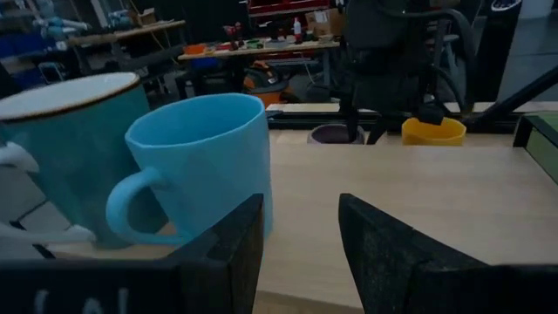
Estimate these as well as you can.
1. Which gripper-frame move puts the fingers right at the blue mug at (205, 161)? Answer in a sentence.
Along the gripper's own axes, the blue mug at (205, 161) is offset from the fingertips by 52 millimetres to the left, 2 millimetres up and 48 millimetres forward.
